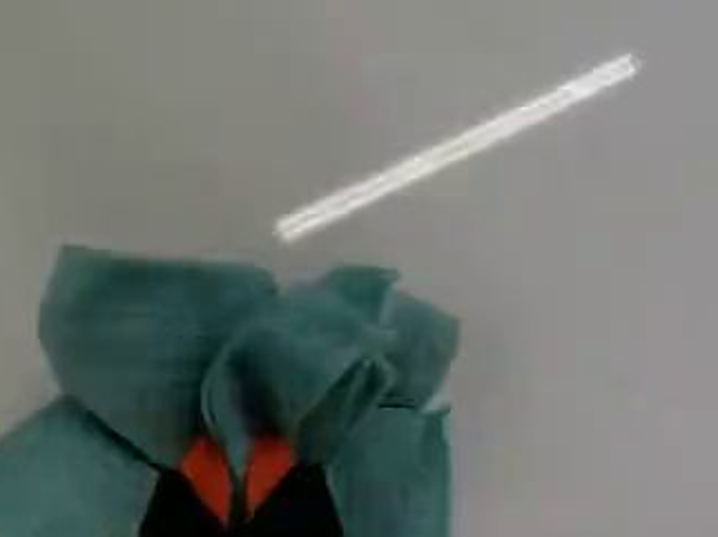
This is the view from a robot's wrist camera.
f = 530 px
If I drew a straight line from the point at column 92, row 208 to the point at column 357, row 92, how long would it be? Use centimetres.
=> Approximately 14.2 cm
So how far away from us is the point at column 357, row 92 in this picture? Use centimetres.
=> Approximately 28.6 cm
Estimate depth: the point at column 527, row 270. Use centimetres.
=> Approximately 26.6 cm
Can you tell how far the point at column 36, row 248 is from the camera? Use centimetres.
=> Approximately 22.2 cm
So how far away from us is the point at column 545, row 76 in this picture? Use centimetres.
=> Approximately 31.0 cm
